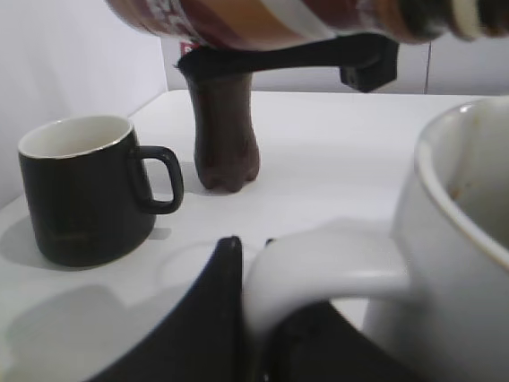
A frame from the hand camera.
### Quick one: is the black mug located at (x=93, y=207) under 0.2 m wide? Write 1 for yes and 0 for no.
1

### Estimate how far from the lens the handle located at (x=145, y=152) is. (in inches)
around 13.1 in

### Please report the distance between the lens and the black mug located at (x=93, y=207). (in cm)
around 30.9 cm

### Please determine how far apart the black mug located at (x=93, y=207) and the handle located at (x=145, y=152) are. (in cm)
around 5.4 cm

